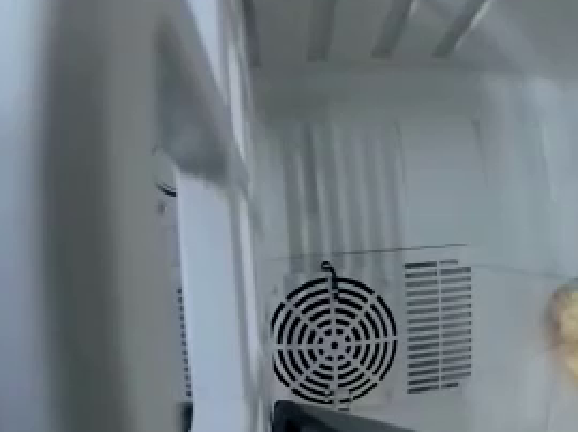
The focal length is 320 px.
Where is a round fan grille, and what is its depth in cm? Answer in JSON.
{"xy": [337, 341], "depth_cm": 19.4}
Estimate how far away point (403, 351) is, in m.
0.19
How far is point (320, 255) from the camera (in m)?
0.20
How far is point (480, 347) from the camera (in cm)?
19.1
